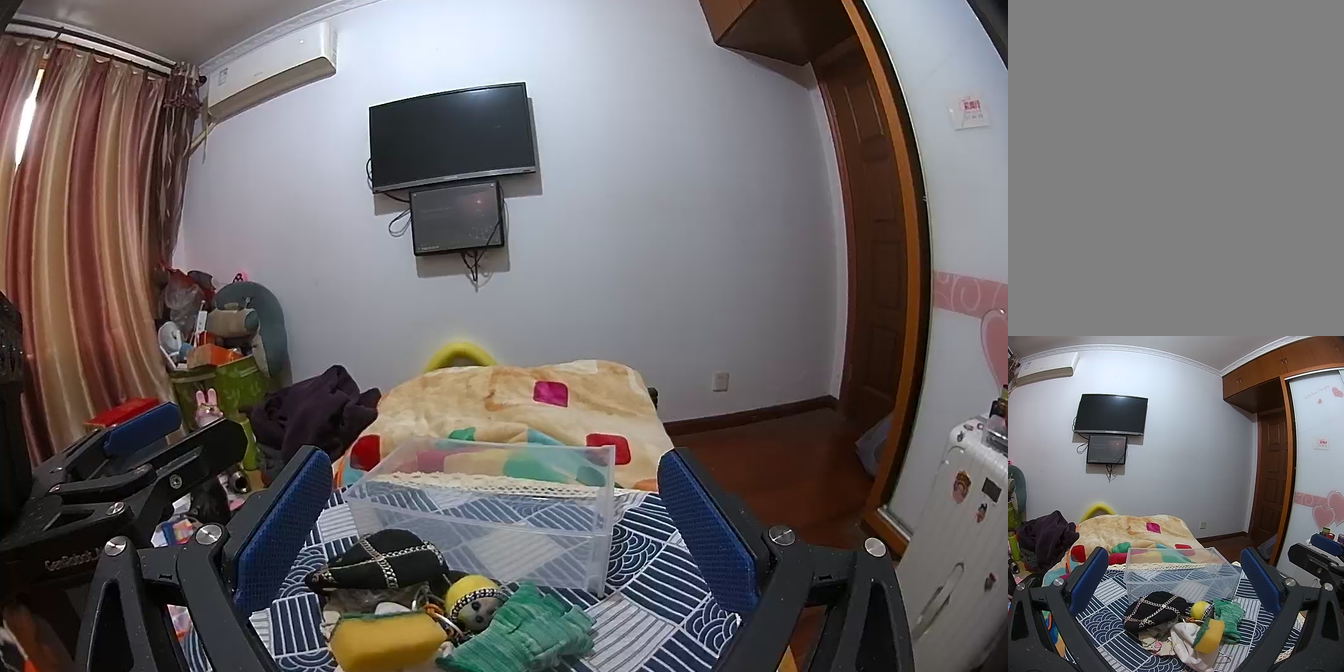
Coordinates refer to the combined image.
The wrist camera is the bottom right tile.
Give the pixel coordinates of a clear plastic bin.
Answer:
(1180, 575)

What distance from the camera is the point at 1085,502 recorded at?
144.7 centimetres

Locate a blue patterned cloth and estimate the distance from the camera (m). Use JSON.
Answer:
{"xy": [1102, 620], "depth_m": 0.223}

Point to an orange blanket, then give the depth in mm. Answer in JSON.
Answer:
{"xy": [1134, 532], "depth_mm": 817}

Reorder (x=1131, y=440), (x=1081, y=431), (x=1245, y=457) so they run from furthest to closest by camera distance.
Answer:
(x=1245, y=457)
(x=1131, y=440)
(x=1081, y=431)

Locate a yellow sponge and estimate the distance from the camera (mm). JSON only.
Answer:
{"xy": [1208, 636], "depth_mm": 146}

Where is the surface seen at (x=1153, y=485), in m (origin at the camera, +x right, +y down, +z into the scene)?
(-0.247, -0.206, 1.703)

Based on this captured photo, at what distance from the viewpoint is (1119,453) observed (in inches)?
56.19

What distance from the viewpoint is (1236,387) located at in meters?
1.557

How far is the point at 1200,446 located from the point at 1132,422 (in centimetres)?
85.5

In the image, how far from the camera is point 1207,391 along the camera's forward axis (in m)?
1.714

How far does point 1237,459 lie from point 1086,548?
6.981 ft

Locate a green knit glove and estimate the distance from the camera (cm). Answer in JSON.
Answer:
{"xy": [1229, 614], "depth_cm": 23.7}

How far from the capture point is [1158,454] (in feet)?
5.432

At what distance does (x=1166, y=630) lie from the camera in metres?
0.206

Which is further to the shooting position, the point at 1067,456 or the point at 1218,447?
the point at 1218,447

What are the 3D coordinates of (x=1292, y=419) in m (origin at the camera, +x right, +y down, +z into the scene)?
(1.045, -0.757, 0.988)

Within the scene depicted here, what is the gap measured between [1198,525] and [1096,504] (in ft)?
4.188

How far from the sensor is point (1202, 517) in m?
2.049

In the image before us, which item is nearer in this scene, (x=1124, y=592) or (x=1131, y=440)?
(x=1124, y=592)

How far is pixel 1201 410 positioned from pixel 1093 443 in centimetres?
134.1

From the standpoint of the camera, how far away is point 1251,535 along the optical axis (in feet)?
7.526
